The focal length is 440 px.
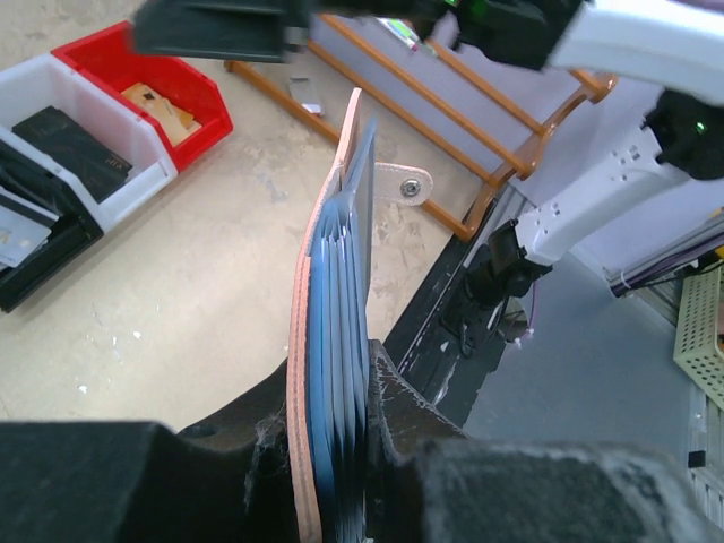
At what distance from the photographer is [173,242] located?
53.6 centimetres

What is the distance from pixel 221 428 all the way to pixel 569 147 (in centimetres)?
85.2

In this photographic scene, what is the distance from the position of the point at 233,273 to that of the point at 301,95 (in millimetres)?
357

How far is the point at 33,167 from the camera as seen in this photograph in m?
0.432

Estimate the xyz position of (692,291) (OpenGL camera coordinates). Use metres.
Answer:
(0.711, -0.035, -0.951)

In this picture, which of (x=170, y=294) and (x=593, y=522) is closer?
(x=593, y=522)

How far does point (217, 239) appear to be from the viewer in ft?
1.851

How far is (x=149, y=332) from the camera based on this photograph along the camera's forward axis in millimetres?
477

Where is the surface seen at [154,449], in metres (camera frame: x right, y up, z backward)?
(-0.019, -0.016, -0.039)

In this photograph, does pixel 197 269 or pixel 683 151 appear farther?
pixel 197 269

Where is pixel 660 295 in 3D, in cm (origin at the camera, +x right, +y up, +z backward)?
(63.9, -4.5, -95.2)

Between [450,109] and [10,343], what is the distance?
0.606 meters

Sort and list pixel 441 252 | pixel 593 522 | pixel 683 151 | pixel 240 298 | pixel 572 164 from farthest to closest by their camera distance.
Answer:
pixel 572 164 → pixel 441 252 → pixel 240 298 → pixel 683 151 → pixel 593 522

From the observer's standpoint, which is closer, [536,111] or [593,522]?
[593,522]

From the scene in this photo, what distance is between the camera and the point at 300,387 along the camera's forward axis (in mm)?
86

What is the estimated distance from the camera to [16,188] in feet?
1.519

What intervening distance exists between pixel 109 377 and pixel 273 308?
0.192 m

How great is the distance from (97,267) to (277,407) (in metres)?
0.486

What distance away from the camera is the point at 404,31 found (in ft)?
2.249

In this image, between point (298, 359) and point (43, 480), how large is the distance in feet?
0.179

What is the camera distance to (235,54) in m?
0.233

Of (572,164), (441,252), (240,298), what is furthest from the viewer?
(572,164)

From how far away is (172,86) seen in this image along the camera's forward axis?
60.5cm
